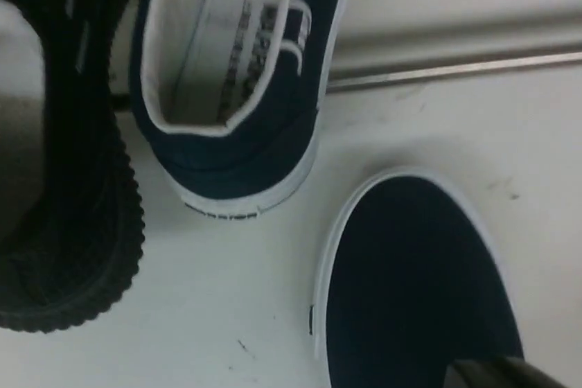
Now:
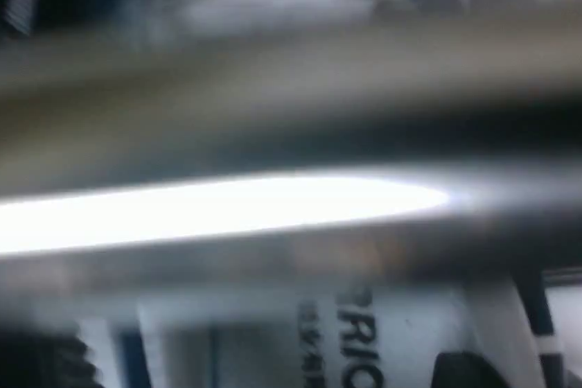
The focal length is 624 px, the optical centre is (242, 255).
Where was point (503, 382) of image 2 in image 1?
on the gripper
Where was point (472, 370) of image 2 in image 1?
on the gripper
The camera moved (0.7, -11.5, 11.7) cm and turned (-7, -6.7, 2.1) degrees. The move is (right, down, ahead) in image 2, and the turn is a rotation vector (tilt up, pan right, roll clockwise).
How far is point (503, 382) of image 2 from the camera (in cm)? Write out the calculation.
Same point in image 1: it moves with the camera, so can't triangulate
Depth ≈ 10.1 cm
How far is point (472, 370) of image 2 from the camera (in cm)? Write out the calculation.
Same point in image 1: it moves with the camera, so can't triangulate
Depth ≈ 10.8 cm
